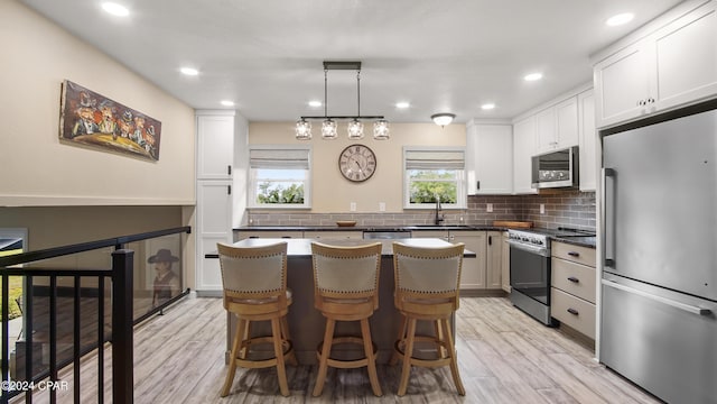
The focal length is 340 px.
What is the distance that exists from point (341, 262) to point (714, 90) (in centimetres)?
228

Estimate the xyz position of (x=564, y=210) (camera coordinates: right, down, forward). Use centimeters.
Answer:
(253, 10, 419)

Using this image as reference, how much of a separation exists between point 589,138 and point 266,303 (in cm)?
339

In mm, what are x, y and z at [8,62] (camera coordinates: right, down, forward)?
(-2000, -797, 1946)

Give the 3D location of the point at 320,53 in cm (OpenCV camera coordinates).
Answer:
(-30, -118, 270)

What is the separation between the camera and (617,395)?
2.23 m

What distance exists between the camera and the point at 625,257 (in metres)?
2.37

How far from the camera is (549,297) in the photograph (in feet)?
11.4

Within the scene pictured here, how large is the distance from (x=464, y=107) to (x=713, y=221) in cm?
281

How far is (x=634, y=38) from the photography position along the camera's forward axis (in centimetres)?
235

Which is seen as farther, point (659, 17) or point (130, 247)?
point (130, 247)

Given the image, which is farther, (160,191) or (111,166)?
(160,191)

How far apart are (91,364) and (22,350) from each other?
101 cm

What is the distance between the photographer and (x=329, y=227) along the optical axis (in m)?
4.61

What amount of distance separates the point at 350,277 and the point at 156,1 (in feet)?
6.64

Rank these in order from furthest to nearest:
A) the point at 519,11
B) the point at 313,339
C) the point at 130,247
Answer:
the point at 130,247
the point at 313,339
the point at 519,11

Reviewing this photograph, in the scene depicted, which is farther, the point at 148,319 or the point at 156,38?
the point at 148,319

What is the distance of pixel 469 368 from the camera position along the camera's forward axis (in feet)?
8.51

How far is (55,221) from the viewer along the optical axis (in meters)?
4.32

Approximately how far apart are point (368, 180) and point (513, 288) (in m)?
2.40

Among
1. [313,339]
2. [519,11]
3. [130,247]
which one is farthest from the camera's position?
[130,247]

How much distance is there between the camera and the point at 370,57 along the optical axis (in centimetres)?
278

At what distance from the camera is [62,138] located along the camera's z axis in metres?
2.30
